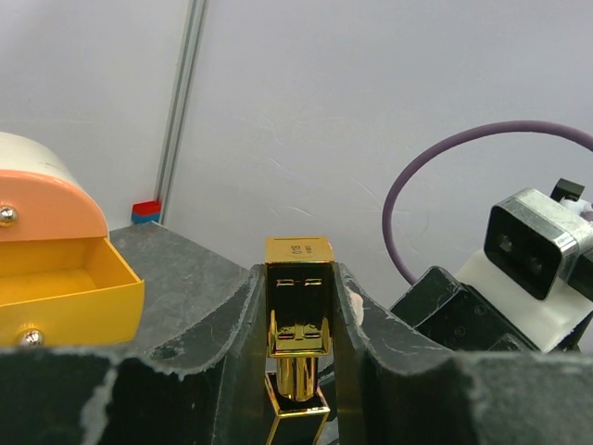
| camera proximity the spot at pixel (217,253) vs the spot at pixel (330,177) | spot at pixel (330,177) |
| Euclidean the spot at pixel (253,249)–the spot at pixel (217,253) (cm) | 11 |
| the spot at pixel (330,177) ↔ the spot at pixel (49,74) distance (cm) | 52 |
| sensor-to-spot at pixel (522,179) distance (cm) | 67 |
| closer one (the spot at pixel (49,74), the spot at pixel (82,316)) | spot at pixel (82,316) |
| the spot at pixel (441,255) range from camera (cm) | 75 |
| the spot at pixel (82,316) to the spot at pixel (441,255) dist (cm) | 60 |
| the spot at pixel (253,249) distance to camera (cm) | 93 |
